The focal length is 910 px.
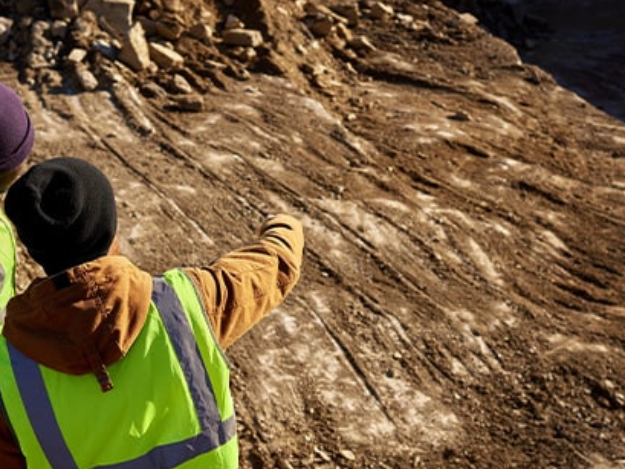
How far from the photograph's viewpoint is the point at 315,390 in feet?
17.2

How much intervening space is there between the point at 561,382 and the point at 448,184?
2505 millimetres

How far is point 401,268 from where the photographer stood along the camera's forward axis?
6536 millimetres

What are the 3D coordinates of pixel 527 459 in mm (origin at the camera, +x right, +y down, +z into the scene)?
(1174, 1227, 5053)

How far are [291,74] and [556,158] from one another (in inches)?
102

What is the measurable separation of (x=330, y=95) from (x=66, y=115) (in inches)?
105

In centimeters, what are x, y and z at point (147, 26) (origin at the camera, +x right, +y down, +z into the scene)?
(-155, -195, 844)

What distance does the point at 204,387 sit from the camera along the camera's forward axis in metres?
2.02

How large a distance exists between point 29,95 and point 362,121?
3.04 meters

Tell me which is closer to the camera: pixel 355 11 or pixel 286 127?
pixel 286 127

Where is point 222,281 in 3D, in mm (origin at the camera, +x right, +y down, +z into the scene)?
(-217, 114, 2180)

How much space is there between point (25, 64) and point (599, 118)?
5703 millimetres

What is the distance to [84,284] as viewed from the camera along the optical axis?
1.89m

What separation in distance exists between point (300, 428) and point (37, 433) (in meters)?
3.15

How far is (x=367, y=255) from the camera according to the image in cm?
657

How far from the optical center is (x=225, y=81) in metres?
8.35

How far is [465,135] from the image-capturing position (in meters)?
8.59

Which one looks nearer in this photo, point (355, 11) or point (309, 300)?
point (309, 300)

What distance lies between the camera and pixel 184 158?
7251 mm

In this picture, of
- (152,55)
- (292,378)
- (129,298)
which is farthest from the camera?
(152,55)

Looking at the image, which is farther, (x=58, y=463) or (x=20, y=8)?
(x=20, y=8)

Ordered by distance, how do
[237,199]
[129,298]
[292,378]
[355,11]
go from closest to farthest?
[129,298]
[292,378]
[237,199]
[355,11]

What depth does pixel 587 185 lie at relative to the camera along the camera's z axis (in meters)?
8.29
